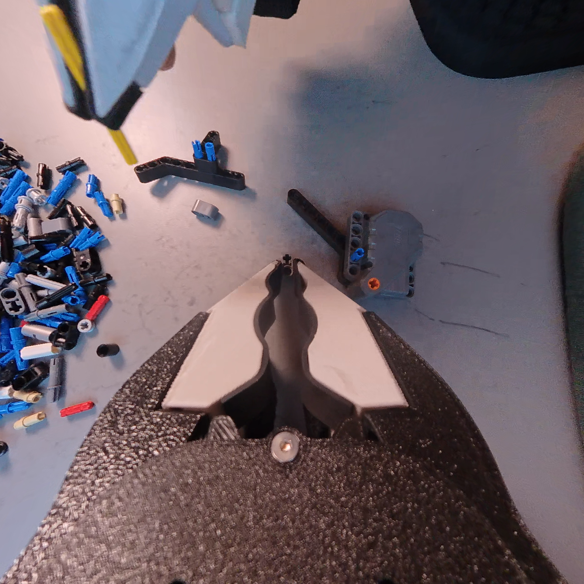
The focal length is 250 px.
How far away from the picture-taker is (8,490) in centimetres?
12.9

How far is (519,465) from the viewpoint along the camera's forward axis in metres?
0.14

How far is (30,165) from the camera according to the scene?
16.1 cm

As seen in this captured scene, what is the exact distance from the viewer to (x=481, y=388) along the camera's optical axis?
0.14m

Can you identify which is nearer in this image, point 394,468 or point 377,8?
point 394,468

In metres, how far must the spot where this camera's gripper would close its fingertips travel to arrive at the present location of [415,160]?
0.12

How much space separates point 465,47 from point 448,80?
18mm

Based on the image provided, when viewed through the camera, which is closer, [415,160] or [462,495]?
[462,495]

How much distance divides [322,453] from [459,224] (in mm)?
170

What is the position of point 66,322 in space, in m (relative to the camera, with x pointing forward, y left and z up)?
(0.137, 0.126, -0.017)

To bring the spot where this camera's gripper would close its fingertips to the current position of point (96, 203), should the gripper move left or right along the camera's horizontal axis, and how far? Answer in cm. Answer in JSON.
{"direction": "left", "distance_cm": 12.6}

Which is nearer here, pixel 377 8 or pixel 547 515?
pixel 547 515

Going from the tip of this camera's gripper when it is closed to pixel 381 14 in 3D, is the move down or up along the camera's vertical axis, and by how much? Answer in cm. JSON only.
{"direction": "up", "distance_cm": 19.9}

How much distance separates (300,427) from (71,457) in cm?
12.5

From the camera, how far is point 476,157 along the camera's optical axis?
0.17 metres

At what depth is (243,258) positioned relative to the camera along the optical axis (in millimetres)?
154

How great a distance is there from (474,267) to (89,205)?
25.0 centimetres

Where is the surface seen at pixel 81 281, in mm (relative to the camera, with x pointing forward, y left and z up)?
(142, 123, 6)

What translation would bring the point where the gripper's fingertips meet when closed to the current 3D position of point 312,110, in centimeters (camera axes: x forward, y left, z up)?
(2.1, -1.4, 11.4)

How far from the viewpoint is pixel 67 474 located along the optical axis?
130 millimetres

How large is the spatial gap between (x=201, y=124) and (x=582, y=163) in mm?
255

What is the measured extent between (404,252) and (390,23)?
0.622 feet

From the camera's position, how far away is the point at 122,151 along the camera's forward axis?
10.2 centimetres

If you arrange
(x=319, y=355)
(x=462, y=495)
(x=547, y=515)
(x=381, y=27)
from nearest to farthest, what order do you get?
(x=462, y=495)
(x=319, y=355)
(x=547, y=515)
(x=381, y=27)

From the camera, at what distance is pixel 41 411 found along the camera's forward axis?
0.13 meters

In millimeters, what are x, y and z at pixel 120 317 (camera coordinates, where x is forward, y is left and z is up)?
(146, 102, -15)

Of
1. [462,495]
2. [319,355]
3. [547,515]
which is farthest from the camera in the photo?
[547,515]
